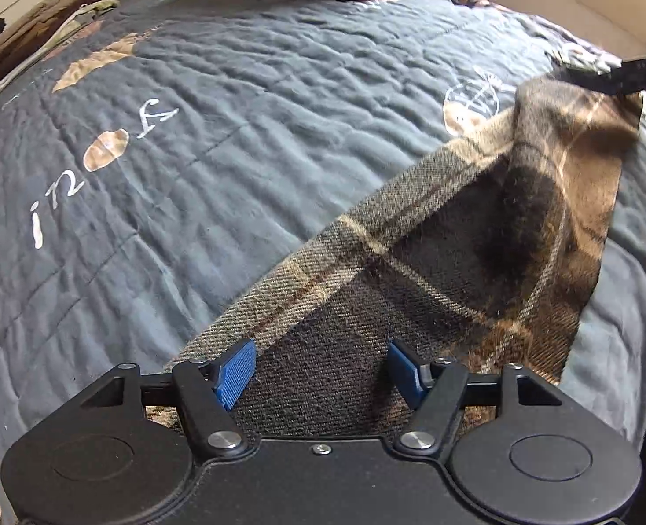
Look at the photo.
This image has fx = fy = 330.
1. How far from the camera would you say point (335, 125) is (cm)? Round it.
Depth: 27 centimeters.
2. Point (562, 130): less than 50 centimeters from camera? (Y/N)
Y
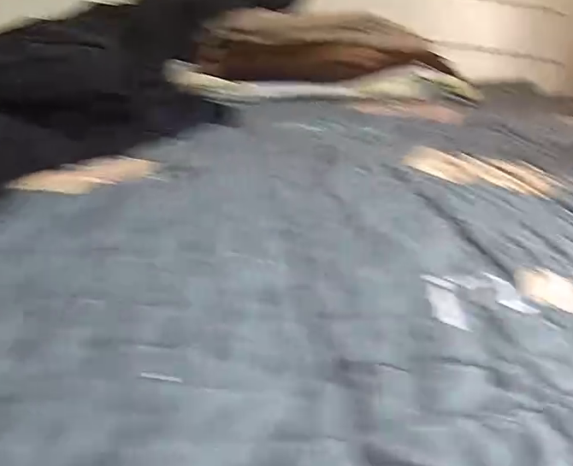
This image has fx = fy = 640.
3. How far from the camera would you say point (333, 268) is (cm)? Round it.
Depth: 47 centimeters.
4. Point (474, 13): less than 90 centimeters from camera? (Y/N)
N
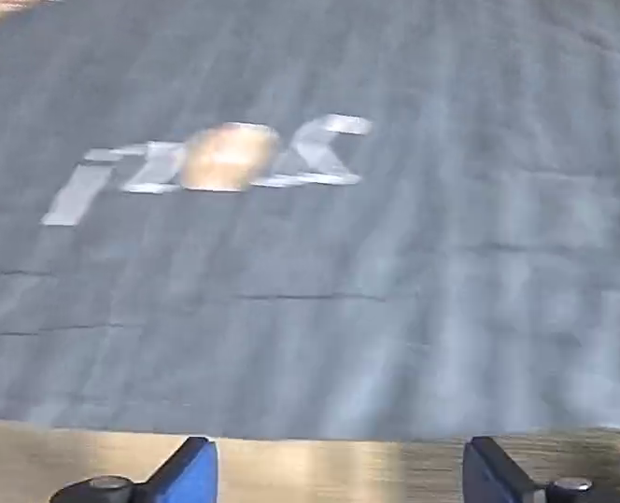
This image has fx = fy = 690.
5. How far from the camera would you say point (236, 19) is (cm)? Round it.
Depth: 59 centimeters.
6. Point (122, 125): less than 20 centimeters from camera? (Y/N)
N
